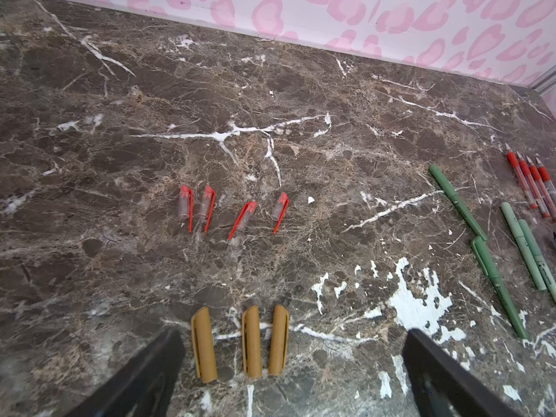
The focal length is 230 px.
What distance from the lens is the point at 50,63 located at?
0.969ft

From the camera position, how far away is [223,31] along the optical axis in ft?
1.270

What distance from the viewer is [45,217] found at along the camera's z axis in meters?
0.236

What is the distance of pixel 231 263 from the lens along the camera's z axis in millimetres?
259

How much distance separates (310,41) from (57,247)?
0.488 m

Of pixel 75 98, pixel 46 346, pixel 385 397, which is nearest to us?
pixel 46 346

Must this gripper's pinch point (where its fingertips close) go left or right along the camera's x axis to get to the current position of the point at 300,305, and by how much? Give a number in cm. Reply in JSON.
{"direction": "right", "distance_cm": 2.1}

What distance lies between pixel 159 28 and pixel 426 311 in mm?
526

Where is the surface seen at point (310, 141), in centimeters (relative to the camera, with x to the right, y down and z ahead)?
(4.9, -9.3, 34.7)

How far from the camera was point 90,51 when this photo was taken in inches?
12.37

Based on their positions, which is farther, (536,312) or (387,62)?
(387,62)

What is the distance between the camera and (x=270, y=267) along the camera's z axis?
26.7 cm

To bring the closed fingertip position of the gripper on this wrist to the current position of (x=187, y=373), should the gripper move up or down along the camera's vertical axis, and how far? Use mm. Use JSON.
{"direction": "down", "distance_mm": 89}

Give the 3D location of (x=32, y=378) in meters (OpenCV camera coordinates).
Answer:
(-0.191, 0.125, 0.194)

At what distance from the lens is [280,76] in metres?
0.381

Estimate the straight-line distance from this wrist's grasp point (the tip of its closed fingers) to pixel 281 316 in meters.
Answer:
0.156

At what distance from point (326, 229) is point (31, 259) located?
11.57 inches

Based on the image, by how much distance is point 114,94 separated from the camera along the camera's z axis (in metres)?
0.300

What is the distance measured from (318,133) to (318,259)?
0.181 meters

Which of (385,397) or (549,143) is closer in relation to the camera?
(385,397)

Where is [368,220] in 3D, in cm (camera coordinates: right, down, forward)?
(12.7, 1.6, 32.0)

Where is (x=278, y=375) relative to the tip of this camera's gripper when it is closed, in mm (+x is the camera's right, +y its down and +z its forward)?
(-4, 104, 137)

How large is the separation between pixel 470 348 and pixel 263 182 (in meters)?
0.333

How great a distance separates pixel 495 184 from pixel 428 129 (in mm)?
157

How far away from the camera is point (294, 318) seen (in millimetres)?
254

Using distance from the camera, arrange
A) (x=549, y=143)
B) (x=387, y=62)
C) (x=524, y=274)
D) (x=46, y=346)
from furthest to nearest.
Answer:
(x=549, y=143)
(x=387, y=62)
(x=524, y=274)
(x=46, y=346)

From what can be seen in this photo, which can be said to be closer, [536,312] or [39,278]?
[39,278]
